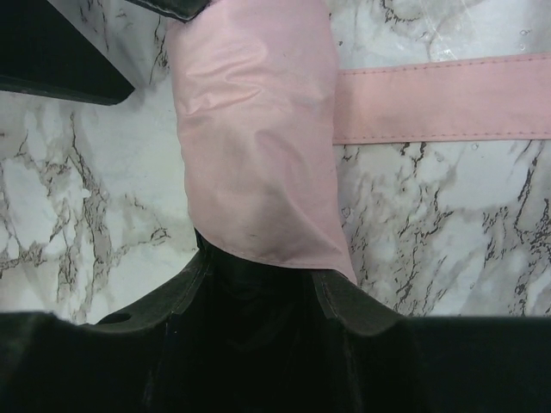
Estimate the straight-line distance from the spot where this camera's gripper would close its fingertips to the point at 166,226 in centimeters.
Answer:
6.4

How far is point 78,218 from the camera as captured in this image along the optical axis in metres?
0.198

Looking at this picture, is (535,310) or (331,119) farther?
(535,310)

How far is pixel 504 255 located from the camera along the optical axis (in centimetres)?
13.8

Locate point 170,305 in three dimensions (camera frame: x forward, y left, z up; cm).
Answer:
(8.0, 2.6, -2.3)

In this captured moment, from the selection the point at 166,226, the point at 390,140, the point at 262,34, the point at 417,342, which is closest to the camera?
the point at 417,342

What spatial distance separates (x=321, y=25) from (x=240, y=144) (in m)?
0.052

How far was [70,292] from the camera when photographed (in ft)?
0.714

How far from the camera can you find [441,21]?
12.3 centimetres

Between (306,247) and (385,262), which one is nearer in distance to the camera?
(306,247)

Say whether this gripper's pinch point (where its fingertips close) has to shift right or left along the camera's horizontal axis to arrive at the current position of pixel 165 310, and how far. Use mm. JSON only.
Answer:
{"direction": "left", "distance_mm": 19}

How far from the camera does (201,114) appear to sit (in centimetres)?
10.6

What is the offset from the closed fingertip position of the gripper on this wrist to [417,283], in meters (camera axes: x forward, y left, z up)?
(0.002, -0.069, -0.014)

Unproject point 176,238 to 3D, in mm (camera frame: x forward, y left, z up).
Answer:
(182, 54, -16)

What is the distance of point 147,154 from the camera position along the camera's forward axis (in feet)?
0.569

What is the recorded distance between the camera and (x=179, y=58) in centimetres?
10.8

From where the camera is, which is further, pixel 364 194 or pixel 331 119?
pixel 364 194

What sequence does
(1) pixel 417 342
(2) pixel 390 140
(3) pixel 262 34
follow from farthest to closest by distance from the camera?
(2) pixel 390 140 > (3) pixel 262 34 > (1) pixel 417 342

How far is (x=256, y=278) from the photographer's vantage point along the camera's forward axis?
0.112 meters

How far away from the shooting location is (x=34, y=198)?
0.204m

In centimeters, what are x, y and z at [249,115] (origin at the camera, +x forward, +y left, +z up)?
(10.1, 0.9, 2.8)

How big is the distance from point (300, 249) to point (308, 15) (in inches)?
3.02

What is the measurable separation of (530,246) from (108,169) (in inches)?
7.99

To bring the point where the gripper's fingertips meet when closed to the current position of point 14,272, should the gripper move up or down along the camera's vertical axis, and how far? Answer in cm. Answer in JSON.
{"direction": "down", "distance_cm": 2.4}

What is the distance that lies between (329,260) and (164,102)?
4.39 inches

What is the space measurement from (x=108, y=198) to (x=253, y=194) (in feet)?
0.402
